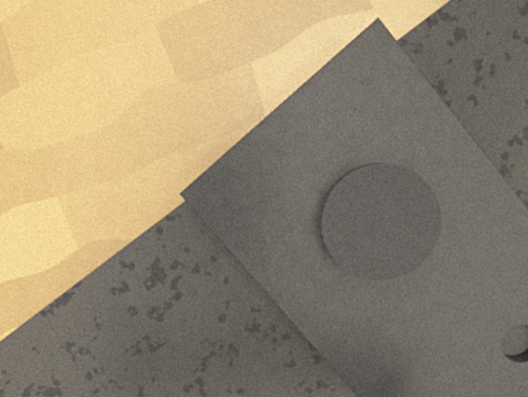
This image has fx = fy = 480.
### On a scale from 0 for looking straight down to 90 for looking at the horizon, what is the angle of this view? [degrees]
6

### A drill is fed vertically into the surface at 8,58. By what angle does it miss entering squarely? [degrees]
0

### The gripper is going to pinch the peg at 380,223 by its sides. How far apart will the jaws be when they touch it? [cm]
4.8

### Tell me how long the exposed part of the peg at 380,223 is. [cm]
0.9

